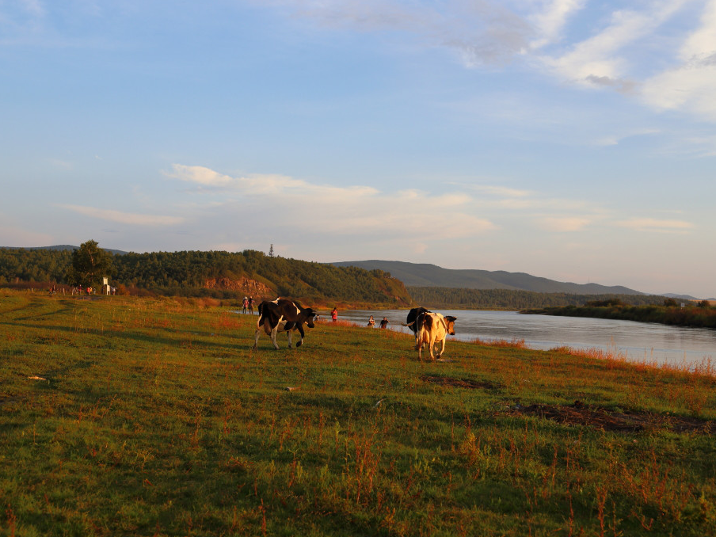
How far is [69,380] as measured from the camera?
13.1 metres

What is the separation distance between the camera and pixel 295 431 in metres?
9.48

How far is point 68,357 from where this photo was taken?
16.8 metres

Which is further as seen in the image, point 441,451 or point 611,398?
point 611,398

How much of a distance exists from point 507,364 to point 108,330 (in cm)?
1859

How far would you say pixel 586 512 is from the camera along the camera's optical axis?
6.77 metres

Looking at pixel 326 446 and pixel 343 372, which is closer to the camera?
pixel 326 446

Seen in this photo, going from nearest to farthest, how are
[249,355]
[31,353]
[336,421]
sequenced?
[336,421], [31,353], [249,355]

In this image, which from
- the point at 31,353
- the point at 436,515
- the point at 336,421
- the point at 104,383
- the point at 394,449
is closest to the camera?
the point at 436,515

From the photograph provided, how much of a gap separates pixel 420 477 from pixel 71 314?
1121 inches

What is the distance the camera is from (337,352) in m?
22.7

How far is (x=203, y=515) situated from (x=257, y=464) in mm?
1637

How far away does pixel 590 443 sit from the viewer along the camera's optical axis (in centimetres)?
948

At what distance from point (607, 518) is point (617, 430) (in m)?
4.51

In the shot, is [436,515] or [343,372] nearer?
[436,515]

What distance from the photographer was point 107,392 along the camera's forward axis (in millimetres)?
11944

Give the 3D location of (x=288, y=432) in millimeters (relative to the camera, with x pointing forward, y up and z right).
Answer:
(9236, -2945, -1248)

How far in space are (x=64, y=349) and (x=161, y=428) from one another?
36.5ft

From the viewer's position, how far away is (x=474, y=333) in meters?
52.7

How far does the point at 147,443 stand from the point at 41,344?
1355cm

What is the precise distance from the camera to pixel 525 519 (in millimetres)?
6512

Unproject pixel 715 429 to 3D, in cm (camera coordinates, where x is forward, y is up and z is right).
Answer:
(1114, -346, 767)

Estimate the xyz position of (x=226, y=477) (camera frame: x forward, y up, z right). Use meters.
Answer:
(7.30, -2.97, -1.87)
